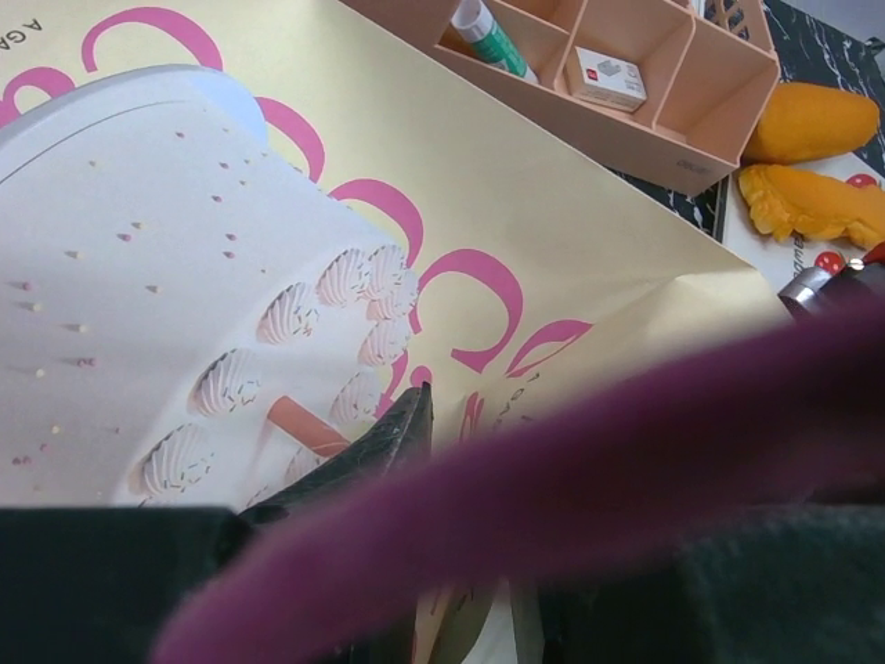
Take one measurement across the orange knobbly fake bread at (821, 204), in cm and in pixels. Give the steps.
Real span ≈ 5.5 cm
Edges: (818, 239), (824, 176)
Span in pixels = √((824 − 818)² + (239 − 176)²) = 63 px
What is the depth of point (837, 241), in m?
0.536
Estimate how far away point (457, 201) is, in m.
0.181
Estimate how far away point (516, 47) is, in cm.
35.9
